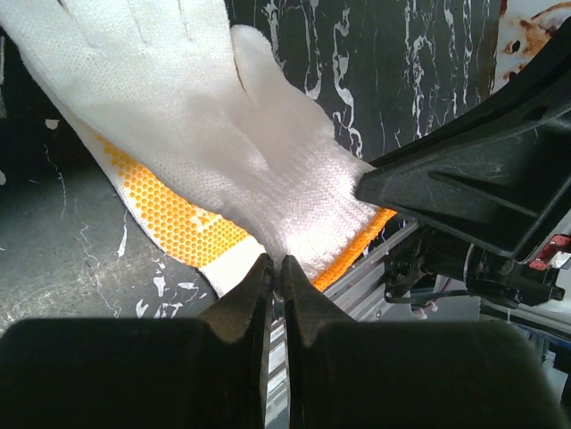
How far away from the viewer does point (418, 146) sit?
6.7 inches

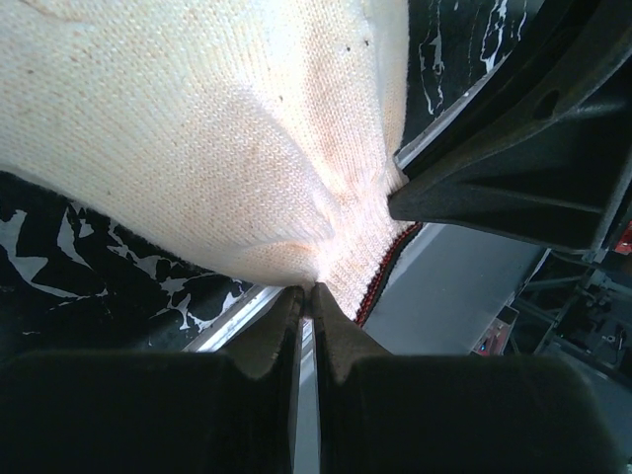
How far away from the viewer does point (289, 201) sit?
4.9 inches

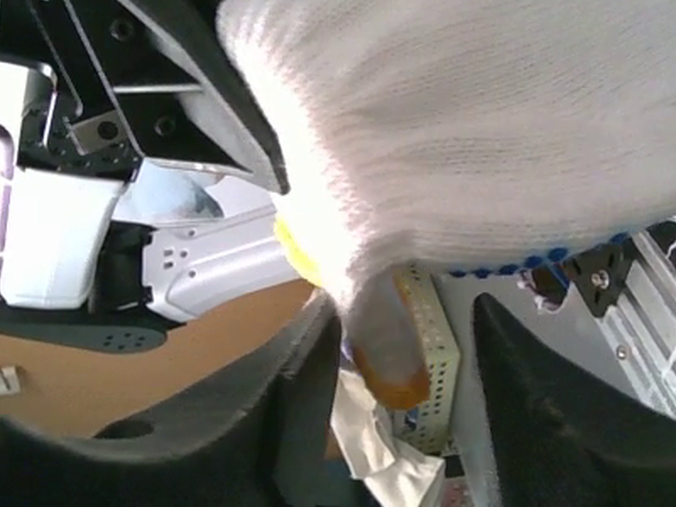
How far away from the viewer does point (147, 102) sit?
7.9 inches

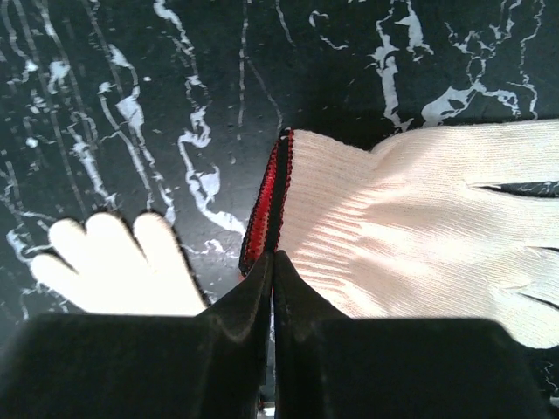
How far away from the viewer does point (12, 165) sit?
9.2 inches

